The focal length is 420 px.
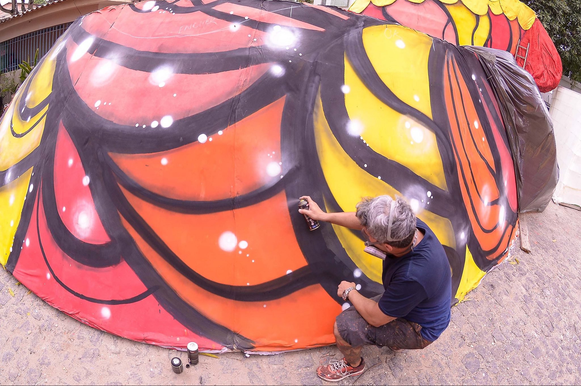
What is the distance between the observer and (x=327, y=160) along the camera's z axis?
300 centimetres

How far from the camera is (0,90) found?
1083 cm

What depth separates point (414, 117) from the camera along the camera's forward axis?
129 inches

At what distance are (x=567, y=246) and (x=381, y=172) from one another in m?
2.90

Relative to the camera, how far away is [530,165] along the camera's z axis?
15.1ft

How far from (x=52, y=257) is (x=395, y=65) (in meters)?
3.09

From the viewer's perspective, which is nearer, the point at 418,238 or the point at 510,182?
the point at 418,238

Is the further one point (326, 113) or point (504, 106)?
point (504, 106)

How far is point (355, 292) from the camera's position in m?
2.69

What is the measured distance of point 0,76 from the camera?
11.2 meters

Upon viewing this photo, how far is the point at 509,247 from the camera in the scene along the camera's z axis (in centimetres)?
427

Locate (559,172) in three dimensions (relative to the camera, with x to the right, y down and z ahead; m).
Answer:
(3.25, -0.25, 5.10)

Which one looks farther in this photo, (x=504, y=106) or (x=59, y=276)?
(x=504, y=106)

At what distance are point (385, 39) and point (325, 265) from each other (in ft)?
6.26

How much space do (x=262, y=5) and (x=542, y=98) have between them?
3.17m

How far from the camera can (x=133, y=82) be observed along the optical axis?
329 cm

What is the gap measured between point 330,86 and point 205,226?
1.38 metres

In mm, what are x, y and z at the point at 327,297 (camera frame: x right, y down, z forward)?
(262, 732, 2961)

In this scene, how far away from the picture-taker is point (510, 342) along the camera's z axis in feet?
10.5

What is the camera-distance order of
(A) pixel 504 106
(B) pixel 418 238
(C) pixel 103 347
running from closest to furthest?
(B) pixel 418 238 < (C) pixel 103 347 < (A) pixel 504 106

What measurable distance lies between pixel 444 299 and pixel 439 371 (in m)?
0.76

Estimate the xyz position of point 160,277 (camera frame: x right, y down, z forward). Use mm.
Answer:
(-928, 606, 3020)

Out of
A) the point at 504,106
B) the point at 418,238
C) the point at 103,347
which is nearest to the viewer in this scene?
the point at 418,238
